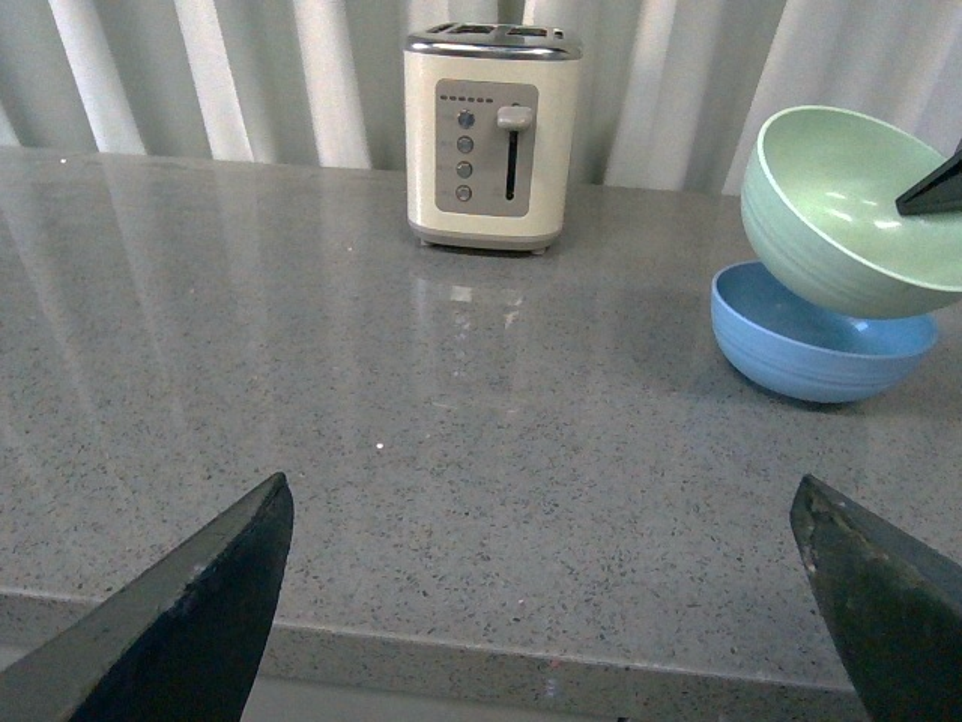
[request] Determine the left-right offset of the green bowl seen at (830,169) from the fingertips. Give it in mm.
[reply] right 218
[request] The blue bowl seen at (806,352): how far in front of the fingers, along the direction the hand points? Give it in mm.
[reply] 221
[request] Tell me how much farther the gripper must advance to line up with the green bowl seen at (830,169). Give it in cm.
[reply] 31.9
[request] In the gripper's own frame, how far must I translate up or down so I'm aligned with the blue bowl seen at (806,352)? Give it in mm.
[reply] down 92
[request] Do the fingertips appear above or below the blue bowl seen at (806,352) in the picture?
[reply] below
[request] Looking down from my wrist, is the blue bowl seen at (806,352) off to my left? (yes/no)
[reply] no
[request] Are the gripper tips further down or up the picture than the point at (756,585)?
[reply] up
